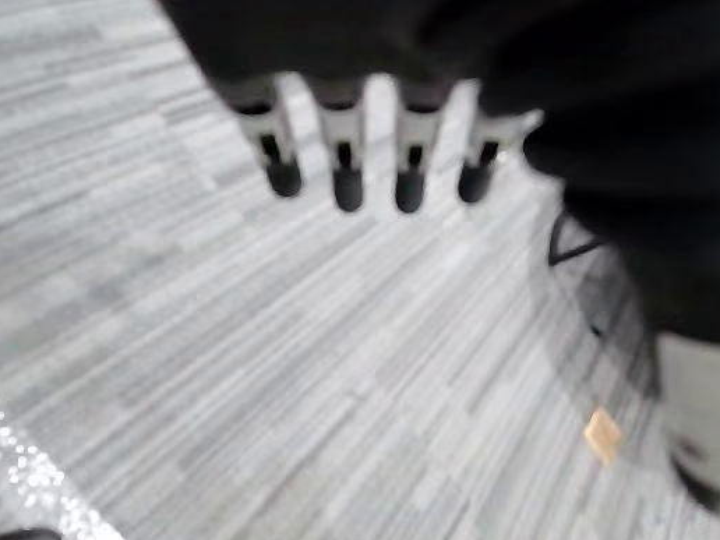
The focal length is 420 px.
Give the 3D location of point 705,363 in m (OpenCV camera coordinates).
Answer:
(0.089, 0.024, 0.103)

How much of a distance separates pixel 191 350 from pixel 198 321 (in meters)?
0.04

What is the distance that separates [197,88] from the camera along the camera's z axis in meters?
0.71

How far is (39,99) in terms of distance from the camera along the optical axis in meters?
0.59

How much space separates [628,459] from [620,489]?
0.08 m

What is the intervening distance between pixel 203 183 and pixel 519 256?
70.6 cm

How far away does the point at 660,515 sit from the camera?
0.95m

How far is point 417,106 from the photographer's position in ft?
0.41

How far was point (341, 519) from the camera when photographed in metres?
0.58

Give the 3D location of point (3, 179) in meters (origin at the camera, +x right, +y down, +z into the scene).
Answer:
(-0.418, -0.105, 0.535)

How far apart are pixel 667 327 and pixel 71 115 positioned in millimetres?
708

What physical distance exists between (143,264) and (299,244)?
0.23 m

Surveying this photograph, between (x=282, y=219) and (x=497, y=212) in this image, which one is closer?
(x=282, y=219)

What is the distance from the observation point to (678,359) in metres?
0.11

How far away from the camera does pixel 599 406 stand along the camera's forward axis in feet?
3.15

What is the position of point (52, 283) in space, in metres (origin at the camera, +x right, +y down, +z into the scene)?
(-0.359, 0.018, 0.520)

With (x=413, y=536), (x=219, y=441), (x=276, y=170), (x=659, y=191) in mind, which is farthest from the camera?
(x=413, y=536)

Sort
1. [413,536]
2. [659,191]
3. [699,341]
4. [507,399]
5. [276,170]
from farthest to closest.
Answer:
[507,399] > [413,536] > [276,170] > [699,341] > [659,191]

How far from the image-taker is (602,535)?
827 mm

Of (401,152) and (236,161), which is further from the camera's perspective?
(236,161)

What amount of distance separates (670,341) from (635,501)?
1.12 meters

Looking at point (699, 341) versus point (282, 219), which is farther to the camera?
point (282, 219)

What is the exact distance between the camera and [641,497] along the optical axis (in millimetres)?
931
